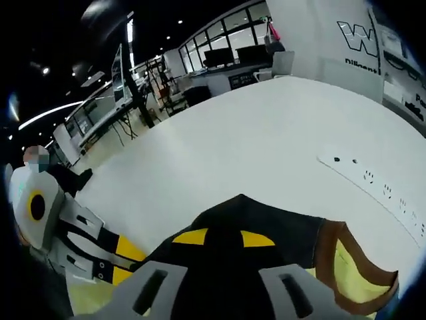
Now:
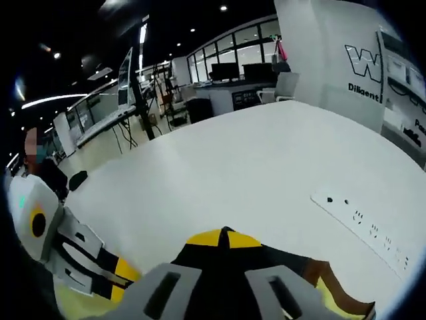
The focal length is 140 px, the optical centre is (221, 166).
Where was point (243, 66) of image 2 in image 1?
[237, 50]
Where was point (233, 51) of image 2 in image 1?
[224, 37]
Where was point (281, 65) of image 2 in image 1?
[275, 45]
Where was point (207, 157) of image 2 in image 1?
[208, 133]
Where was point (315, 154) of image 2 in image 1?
[316, 120]
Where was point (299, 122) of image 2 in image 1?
[297, 94]
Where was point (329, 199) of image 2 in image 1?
[336, 159]
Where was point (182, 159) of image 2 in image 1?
[183, 139]
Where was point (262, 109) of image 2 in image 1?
[259, 86]
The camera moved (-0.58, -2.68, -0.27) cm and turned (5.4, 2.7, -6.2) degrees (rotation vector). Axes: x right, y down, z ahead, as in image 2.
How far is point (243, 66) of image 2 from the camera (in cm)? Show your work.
In image 1: (237, 50)
Lens distortion: too large to triangulate
Estimated depth ≈ 287.7 cm
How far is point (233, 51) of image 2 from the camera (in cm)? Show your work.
In image 1: (224, 37)
Lens distortion: too large to triangulate
Estimated depth ≈ 309.3 cm
